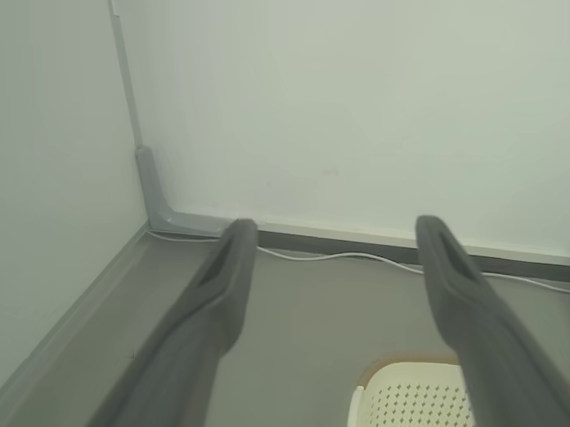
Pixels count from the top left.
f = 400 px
Input: Say the depth of the spot at [102, 29]. (Unit: inches) Leave out the unit.
Output: 25.9
Input: Say the depth of the spot at [163, 113]. (Unit: inches) Leave out the unit.
Output: 31.3
Input: Say the depth of the spot at [181, 155]. (Unit: inches) Leave out the unit.
Output: 33.3
Input: Say the depth of the spot at [254, 55]. (Unit: inches) Leave out the unit.
Output: 27.2
